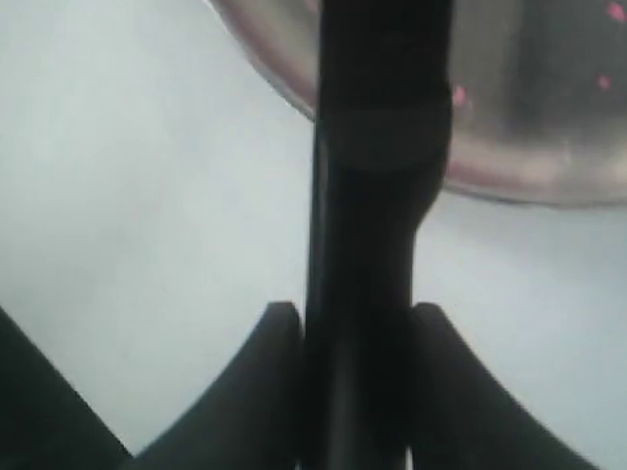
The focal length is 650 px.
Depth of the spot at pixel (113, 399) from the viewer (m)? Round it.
approx. 0.30m
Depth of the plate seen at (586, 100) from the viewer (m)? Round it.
approx. 0.19m
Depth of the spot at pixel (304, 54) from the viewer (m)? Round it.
approx. 0.22m
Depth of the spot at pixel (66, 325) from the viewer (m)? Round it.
approx. 0.30m
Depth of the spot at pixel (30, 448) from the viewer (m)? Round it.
approx. 0.33m
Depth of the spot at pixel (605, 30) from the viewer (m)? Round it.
approx. 0.18m
